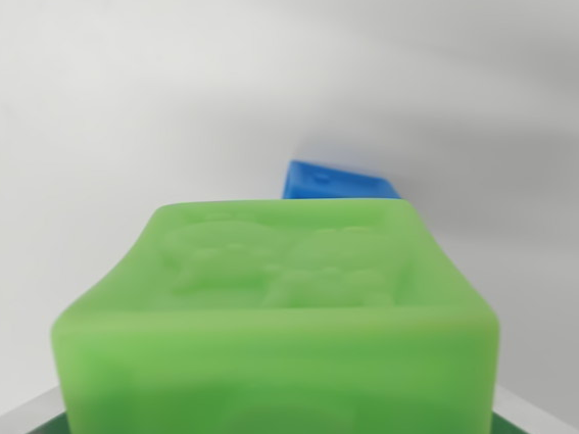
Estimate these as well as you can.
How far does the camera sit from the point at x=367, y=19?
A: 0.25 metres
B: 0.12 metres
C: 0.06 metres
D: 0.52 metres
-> A
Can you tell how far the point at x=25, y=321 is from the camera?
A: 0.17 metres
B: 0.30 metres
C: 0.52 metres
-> B
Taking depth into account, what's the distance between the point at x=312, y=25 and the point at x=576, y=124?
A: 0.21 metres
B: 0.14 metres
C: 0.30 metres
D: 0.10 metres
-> B
